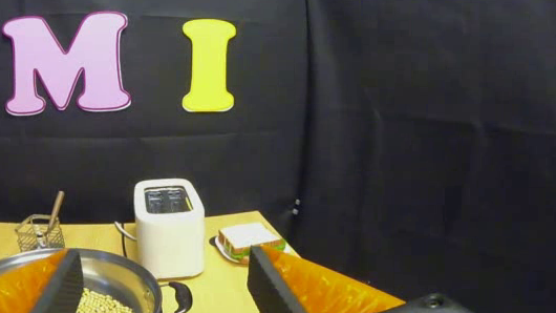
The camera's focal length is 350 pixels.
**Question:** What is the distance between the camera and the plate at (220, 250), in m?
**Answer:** 0.709 m

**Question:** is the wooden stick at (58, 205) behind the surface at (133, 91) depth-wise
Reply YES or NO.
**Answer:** NO

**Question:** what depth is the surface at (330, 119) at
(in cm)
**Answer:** 110.2 cm

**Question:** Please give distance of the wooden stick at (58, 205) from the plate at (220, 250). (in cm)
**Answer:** 38.0 cm

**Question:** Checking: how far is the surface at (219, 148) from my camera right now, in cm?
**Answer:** 105.4 cm

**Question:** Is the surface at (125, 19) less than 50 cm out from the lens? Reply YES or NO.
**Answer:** NO

